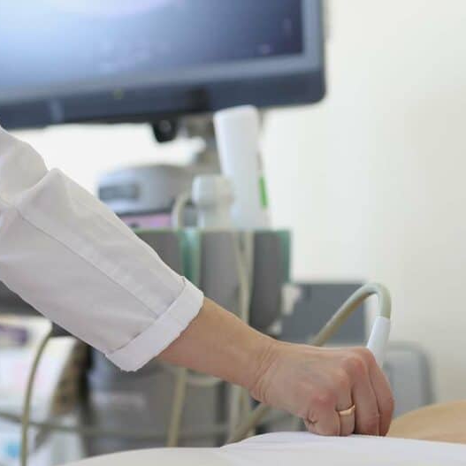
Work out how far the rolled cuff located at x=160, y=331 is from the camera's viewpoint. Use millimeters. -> 1543
